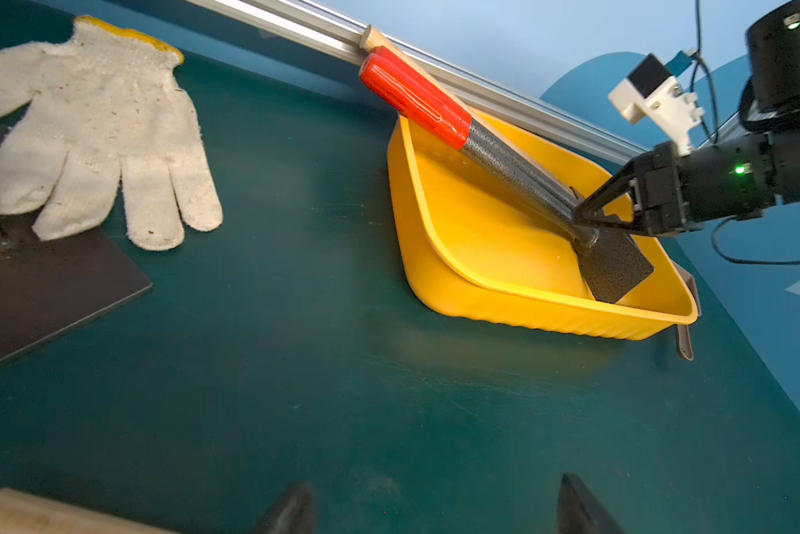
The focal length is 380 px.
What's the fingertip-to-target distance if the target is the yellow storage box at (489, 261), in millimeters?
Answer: about 307 mm
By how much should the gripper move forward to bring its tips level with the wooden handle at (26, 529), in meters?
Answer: about 0.024 m
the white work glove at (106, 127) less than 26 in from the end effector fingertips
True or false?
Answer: true
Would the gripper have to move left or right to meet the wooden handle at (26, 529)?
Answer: left
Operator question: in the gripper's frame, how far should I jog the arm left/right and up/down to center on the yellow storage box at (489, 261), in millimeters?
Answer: 56 mm to the right and 88 mm down
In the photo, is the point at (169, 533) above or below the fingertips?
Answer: below
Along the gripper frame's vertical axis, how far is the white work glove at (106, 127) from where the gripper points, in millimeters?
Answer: 46 mm up
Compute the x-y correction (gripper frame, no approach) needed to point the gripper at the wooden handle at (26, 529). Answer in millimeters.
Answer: 154 mm to the left and 60 mm down
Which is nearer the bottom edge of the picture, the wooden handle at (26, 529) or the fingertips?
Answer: the wooden handle at (26, 529)
